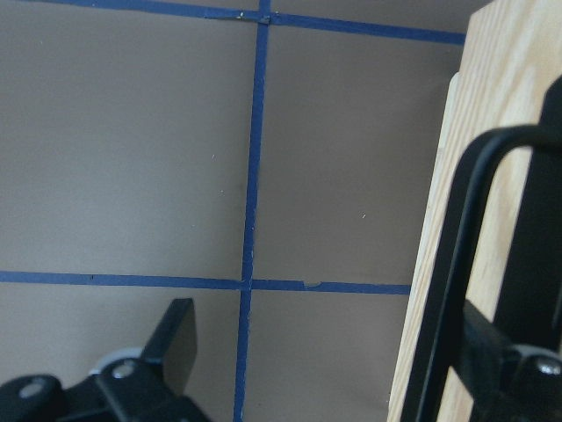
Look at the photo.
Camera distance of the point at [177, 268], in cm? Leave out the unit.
37.6

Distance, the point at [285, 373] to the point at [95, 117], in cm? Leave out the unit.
29.3

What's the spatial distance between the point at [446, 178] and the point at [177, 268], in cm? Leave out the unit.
25.3

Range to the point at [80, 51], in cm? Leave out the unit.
34.2

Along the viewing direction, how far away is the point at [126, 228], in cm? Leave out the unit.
36.6

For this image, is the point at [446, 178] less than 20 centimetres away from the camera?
nope

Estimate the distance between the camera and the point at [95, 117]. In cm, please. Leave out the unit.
35.1

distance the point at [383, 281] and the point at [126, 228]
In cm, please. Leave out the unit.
24.4

